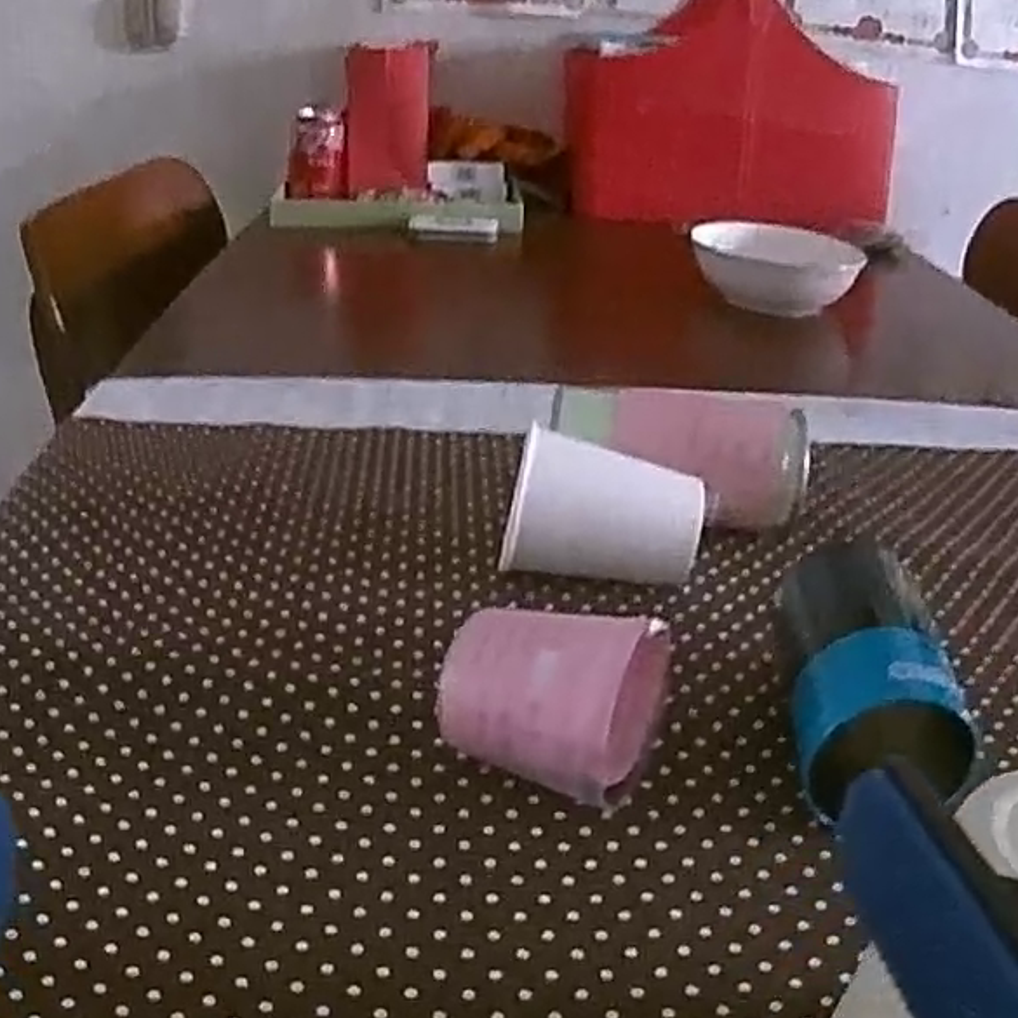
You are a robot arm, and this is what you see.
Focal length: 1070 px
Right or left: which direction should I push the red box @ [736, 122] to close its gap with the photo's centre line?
left
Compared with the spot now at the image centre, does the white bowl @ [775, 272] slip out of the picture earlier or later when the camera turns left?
earlier
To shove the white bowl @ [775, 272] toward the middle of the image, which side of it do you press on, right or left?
right
